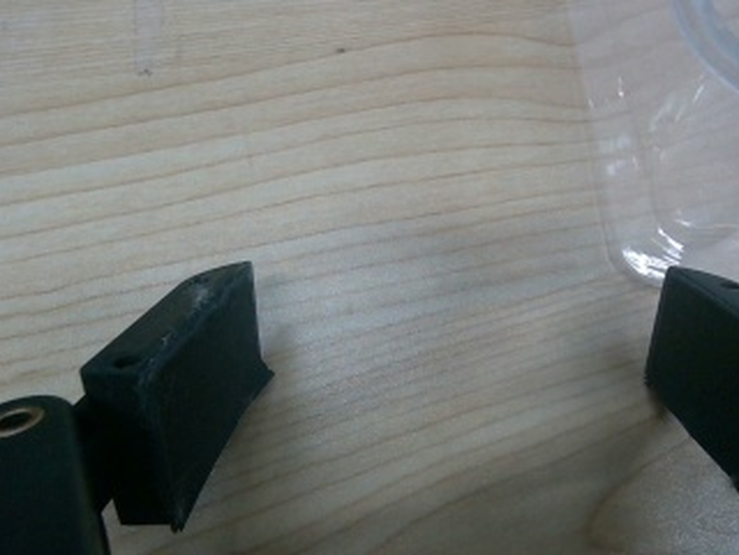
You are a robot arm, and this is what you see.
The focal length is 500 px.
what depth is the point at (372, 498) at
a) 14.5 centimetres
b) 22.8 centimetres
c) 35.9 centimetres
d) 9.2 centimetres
d
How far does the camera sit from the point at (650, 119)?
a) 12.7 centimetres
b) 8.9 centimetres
a
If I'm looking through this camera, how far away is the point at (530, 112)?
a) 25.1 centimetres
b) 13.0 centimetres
b
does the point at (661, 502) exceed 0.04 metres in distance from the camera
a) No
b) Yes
b
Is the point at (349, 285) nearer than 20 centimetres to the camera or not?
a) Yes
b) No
a
